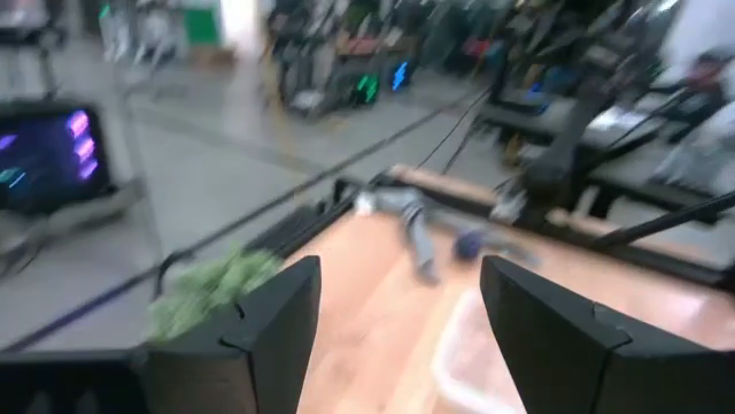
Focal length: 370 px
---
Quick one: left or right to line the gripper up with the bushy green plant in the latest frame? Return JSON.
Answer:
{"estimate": "left"}
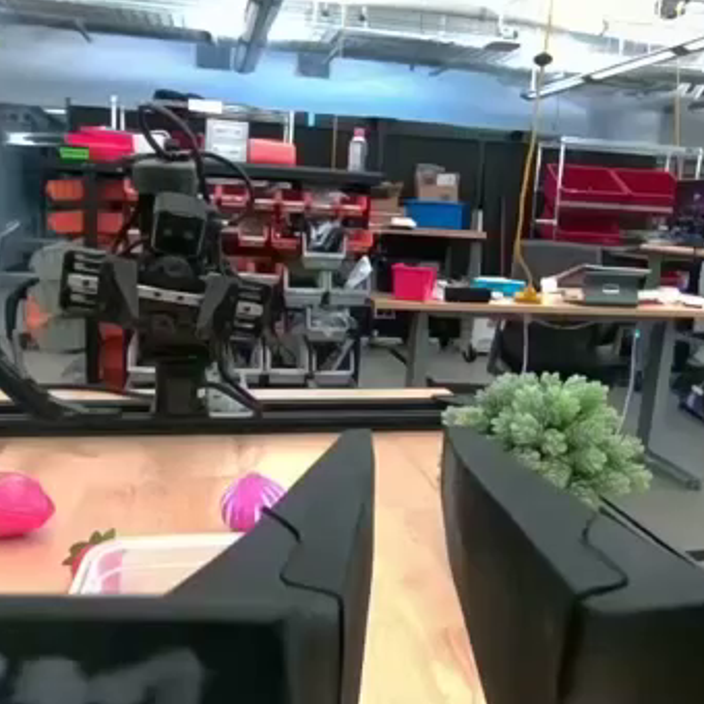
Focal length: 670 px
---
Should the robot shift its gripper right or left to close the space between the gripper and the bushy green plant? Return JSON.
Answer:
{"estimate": "right"}
